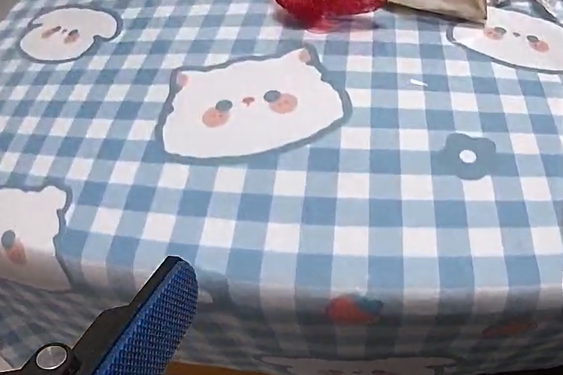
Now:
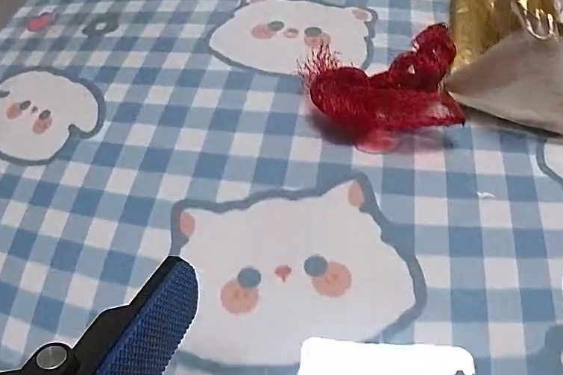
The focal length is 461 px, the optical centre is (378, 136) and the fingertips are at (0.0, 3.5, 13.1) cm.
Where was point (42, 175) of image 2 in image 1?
[71, 67]
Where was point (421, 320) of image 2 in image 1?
[347, 126]
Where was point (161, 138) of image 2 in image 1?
[165, 35]
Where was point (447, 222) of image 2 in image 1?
[371, 69]
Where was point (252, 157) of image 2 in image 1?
[231, 39]
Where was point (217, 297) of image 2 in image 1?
[199, 119]
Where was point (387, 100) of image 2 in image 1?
out of view
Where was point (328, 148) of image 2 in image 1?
[286, 31]
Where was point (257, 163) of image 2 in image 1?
[235, 42]
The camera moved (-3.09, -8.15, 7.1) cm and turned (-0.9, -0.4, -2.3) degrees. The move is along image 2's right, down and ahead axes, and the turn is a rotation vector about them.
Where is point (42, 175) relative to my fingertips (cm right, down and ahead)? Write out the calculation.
Match in image 1: (71, 67)
Lens distortion: too large to triangulate
Depth by eye ~ 19.4 cm
Right of the camera ~ -17.7 cm
Down from the camera ~ 2.1 cm
Offset = (right, down, depth) - fingertips = (-17.7, 2.1, 19.4) - (0.0, 3.5, 13.1) = (-17.7, -1.4, 6.3) cm
Between the fingers? no
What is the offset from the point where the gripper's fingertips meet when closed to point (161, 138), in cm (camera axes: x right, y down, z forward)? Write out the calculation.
Match in image 1: (165, 35)
Lens distortion: too large to triangulate
Depth by eye ~ 21.7 cm
Right of the camera ~ -11.1 cm
Down from the camera ~ 0.1 cm
Offset = (right, down, depth) - fingertips = (-11.1, 0.1, 21.7) - (0.0, 3.5, 13.1) = (-11.1, -3.4, 8.6) cm
Between the fingers? no
